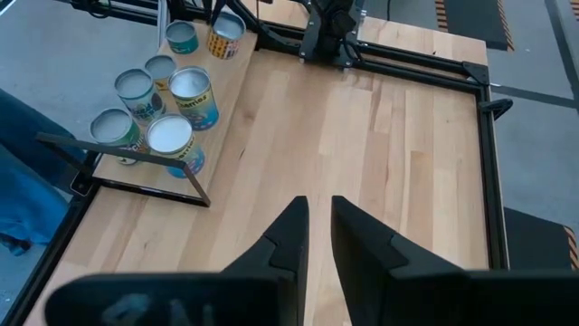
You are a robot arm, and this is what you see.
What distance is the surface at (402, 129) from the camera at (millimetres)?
632
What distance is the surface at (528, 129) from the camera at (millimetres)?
1723
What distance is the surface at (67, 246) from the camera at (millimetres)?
497
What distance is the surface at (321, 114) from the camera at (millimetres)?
636
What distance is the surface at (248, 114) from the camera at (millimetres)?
626
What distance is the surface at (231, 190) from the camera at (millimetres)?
549
